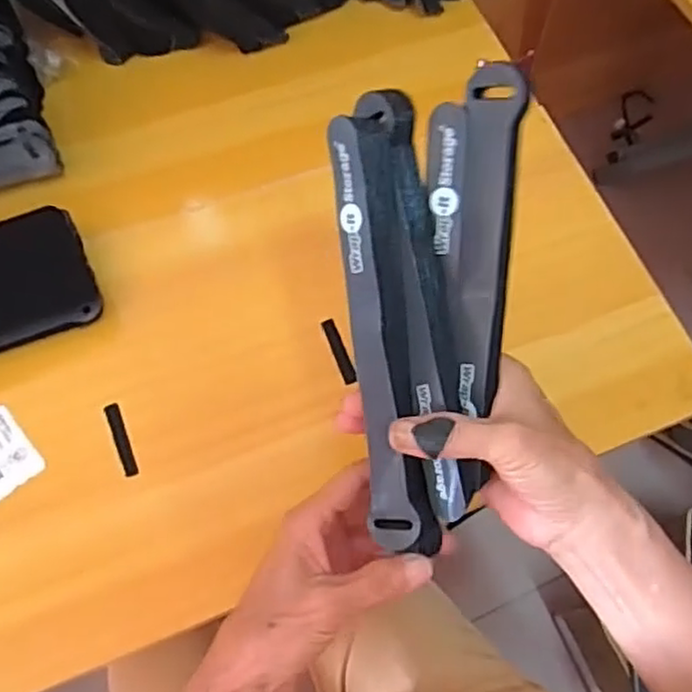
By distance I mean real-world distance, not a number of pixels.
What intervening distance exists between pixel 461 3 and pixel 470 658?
1.888ft

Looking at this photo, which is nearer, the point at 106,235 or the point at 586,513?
the point at 586,513

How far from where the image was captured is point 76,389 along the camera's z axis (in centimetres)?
50.1

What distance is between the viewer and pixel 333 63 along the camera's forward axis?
66.7cm

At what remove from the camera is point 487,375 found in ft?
1.07

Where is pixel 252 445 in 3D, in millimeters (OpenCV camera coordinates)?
(-65, 71, 493)

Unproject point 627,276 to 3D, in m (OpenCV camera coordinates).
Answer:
(0.223, -0.054, 0.538)

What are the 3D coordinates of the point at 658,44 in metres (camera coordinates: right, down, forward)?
(0.568, -0.545, 1.246)

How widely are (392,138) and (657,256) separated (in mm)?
988

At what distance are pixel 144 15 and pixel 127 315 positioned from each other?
0.808 ft

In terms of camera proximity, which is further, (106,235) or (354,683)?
(106,235)

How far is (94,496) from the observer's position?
1.541 feet

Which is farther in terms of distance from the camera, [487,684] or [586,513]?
[487,684]

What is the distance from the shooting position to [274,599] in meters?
0.33

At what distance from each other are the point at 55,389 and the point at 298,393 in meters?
0.17

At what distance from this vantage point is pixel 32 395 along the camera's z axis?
500 millimetres

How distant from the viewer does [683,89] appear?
50.50 inches

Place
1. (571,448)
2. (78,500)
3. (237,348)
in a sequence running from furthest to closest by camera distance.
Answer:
(237,348) > (78,500) > (571,448)

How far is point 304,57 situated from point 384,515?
1.597ft

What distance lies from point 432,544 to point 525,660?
658 mm

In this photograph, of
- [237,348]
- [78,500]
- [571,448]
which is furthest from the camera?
[237,348]

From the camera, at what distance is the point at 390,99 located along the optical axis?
0.31m

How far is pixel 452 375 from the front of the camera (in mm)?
335
